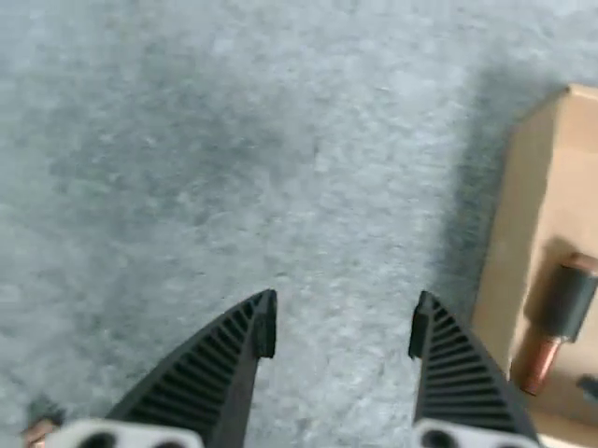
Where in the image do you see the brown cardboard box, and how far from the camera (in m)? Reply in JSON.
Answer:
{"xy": [523, 234], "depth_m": 0.189}

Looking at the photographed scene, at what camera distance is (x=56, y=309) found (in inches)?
8.96

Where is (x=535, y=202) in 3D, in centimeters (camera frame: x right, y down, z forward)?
(9.9, -1.0, 18.6)

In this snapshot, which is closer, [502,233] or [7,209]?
[502,233]

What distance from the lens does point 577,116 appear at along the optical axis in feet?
0.65

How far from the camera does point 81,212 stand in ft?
0.77

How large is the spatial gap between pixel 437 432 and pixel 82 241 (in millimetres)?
218

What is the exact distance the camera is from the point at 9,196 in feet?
0.77

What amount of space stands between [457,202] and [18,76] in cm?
26.0

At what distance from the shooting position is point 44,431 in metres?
0.21

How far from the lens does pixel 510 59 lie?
0.24 metres

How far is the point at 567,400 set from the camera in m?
0.21

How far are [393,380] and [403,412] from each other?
1.6cm

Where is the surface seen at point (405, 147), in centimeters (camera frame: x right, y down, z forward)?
(5.3, -4.3, 23.4)

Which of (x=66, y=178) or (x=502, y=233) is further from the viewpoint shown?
(x=66, y=178)

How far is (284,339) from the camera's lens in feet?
0.73

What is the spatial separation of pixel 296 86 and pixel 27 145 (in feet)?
0.51
